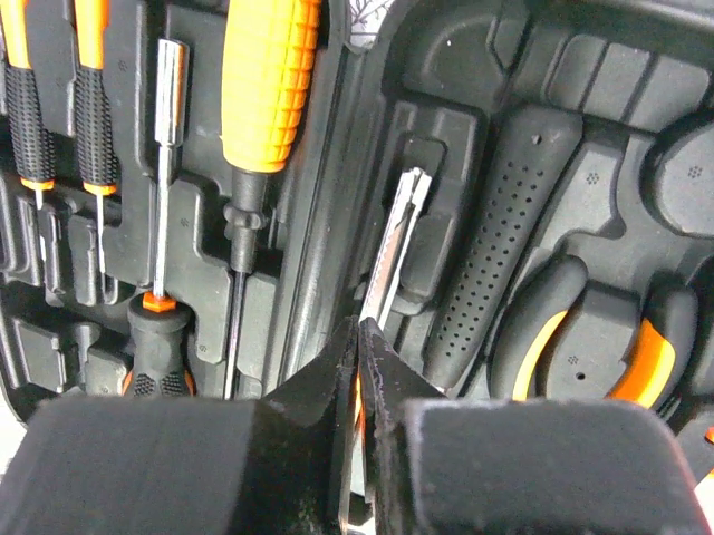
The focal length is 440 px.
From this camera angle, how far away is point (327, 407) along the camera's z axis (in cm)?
7.4

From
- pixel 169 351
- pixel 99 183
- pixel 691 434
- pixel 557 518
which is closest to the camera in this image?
pixel 557 518

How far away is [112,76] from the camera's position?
0.147 metres

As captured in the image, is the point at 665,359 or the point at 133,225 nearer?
the point at 665,359

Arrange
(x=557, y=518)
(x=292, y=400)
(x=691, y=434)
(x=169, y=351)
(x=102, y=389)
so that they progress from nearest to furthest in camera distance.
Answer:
(x=557, y=518)
(x=292, y=400)
(x=691, y=434)
(x=169, y=351)
(x=102, y=389)

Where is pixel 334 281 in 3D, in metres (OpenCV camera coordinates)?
(-0.009, 0.003, 0.151)

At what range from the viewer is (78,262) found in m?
0.185

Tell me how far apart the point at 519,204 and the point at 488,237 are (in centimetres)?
1.4

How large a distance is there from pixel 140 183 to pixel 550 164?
143 mm

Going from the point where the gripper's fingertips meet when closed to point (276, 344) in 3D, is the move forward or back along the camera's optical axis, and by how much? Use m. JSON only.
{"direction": "forward", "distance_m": 0.022}

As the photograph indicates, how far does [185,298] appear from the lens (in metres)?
0.179

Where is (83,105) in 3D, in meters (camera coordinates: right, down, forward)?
(-0.098, -0.059, 0.152)

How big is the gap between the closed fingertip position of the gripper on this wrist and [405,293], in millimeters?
21

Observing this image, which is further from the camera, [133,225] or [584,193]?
[133,225]

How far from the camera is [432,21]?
131mm

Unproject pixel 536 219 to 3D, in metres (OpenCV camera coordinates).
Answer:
(0.056, -0.017, 0.139)

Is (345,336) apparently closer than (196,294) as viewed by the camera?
Yes

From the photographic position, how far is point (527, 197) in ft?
0.443

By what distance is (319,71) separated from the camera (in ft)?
0.411

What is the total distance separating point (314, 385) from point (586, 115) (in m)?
0.119

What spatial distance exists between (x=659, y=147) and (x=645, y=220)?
25 millimetres

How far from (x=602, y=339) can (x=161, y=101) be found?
171mm

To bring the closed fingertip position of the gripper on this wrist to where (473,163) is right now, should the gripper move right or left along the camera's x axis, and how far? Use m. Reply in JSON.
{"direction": "right", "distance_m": 0.037}

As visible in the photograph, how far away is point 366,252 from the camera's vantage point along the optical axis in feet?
0.494

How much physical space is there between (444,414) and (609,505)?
1.2 centimetres

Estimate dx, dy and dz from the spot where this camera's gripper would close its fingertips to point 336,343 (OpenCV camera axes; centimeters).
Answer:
(-0.6, 0.0, -3.5)

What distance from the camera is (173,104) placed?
0.147 metres
